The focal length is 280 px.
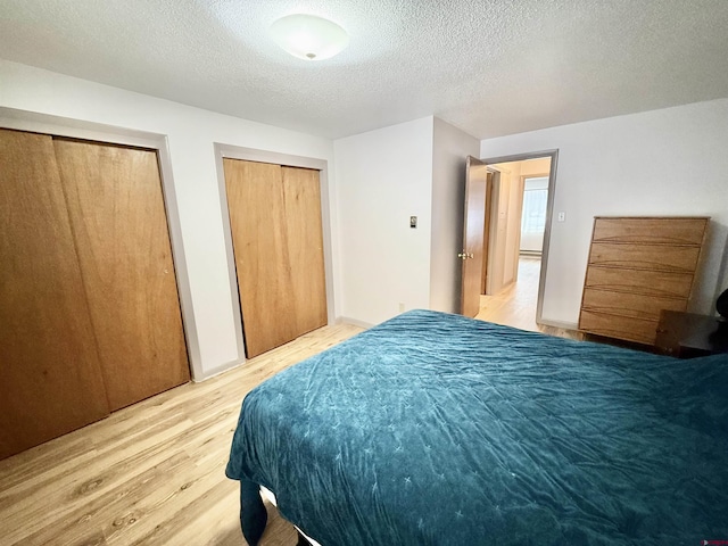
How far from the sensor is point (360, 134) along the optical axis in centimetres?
317

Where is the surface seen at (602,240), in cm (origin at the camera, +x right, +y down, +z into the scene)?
(232, -32, 269)

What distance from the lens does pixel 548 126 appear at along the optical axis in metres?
3.10

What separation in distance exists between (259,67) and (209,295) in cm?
184

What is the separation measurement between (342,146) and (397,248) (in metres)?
1.43

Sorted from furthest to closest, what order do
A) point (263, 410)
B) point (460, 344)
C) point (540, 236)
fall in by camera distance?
point (540, 236), point (460, 344), point (263, 410)

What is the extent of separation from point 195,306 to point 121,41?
1803 mm

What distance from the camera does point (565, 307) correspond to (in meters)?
3.31

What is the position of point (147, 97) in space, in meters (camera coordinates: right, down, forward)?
(-1.60, -1.30, 2.05)

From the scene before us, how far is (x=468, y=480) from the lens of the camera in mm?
782

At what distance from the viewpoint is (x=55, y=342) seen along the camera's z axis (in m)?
1.85

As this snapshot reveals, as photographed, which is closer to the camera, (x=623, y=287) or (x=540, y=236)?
(x=623, y=287)

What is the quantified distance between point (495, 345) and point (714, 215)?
2741 mm

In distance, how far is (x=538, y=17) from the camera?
1.34 metres

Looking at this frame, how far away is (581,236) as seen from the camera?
311 centimetres

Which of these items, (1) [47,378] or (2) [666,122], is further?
(2) [666,122]

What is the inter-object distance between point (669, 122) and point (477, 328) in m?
2.82

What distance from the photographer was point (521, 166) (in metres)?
4.97

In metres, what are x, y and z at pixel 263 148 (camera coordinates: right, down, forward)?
(-1.01, -1.24, 2.76)

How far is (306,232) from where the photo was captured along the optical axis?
3.28m

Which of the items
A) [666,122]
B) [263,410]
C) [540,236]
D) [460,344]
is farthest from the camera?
[540,236]

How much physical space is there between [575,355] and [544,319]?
2.35 m

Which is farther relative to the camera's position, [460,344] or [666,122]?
[666,122]
